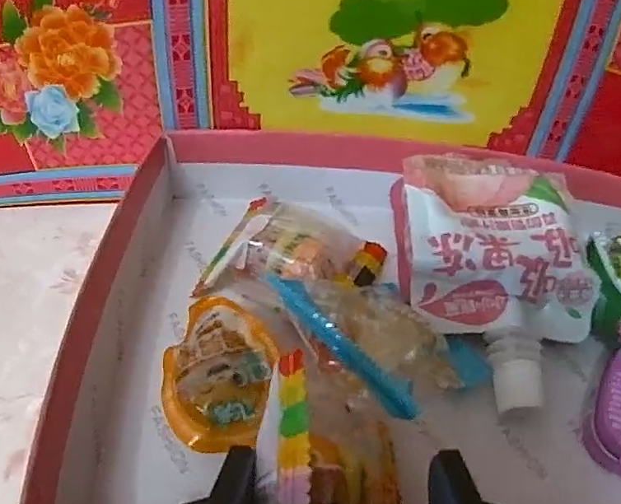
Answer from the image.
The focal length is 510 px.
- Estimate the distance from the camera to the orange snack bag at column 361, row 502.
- Approximately 10.2 cm.
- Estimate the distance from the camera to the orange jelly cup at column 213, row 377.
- Approximately 13.2 cm.
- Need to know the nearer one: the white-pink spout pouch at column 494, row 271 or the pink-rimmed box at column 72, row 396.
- The pink-rimmed box.
